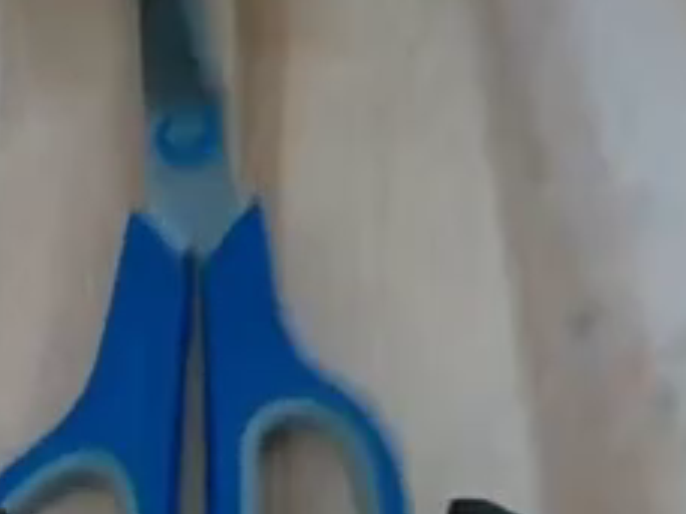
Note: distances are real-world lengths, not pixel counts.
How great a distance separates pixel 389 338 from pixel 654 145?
0.072 m

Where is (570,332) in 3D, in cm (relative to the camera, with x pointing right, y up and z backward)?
(4.2, -1.5, -19.6)

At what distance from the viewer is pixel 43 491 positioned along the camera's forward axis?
6.11 inches

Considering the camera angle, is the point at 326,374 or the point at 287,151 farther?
the point at 287,151

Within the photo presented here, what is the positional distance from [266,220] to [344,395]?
40 mm

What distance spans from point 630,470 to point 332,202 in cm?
7.3

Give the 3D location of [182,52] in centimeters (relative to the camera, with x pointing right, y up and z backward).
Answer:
(-3.3, 4.1, -20.0)

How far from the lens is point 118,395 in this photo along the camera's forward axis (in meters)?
0.160

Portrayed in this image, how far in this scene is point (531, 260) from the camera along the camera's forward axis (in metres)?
0.201

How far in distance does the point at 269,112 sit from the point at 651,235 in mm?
79

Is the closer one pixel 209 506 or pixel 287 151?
pixel 209 506

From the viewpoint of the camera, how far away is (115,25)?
202mm

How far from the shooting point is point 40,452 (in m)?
0.155

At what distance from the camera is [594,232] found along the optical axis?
20.6 cm

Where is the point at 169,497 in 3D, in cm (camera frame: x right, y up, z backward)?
(-2.8, -3.9, -15.5)

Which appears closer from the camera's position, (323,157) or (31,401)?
(31,401)

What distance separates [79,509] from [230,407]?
1.25 inches

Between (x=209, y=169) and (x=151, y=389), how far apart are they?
48 millimetres

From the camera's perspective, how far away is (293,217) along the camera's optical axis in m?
0.193

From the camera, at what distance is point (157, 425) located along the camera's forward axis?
0.520ft

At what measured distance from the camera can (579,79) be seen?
0.724 feet
